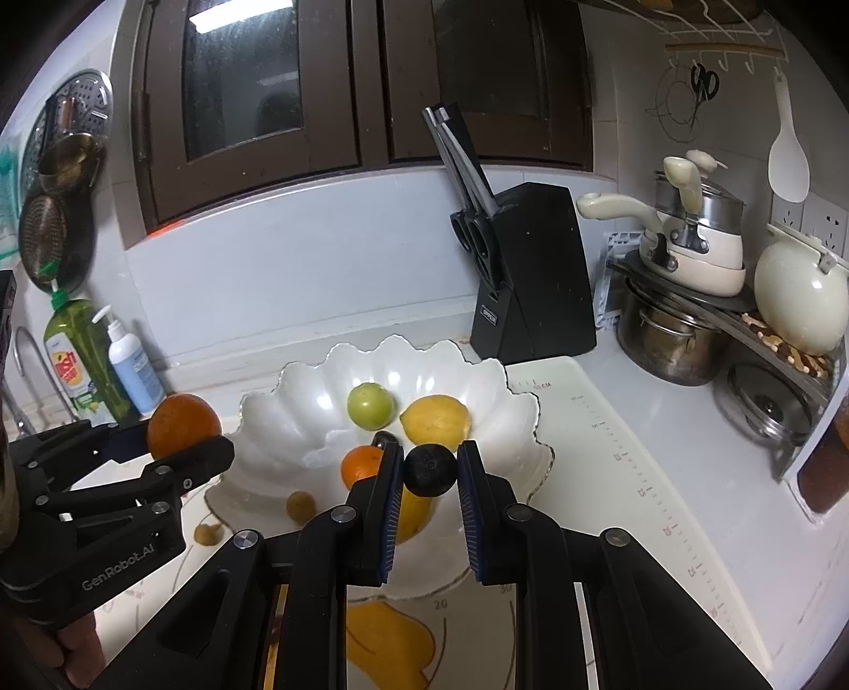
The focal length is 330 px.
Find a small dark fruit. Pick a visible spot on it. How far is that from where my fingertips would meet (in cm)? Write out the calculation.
Where the fingertips would meet: at (431, 455), depth ~ 12.9 cm
Small dark fruit: at (430, 470), depth ~ 11.2 cm
Ahead = object depth - fingertip depth = 11.2 - 12.9 = -1.7 cm
Right of the fingertips ~ -0.1 cm
Down from the fingertips ~ 0.1 cm
Straight-line distance = sqrt(ahead**2 + right**2 + down**2) = sqrt((-1.7)**2 + (-0.1)**2 + 0.1**2) = 1.7 cm
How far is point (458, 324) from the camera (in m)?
0.486
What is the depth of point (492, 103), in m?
0.383
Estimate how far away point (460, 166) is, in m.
0.272
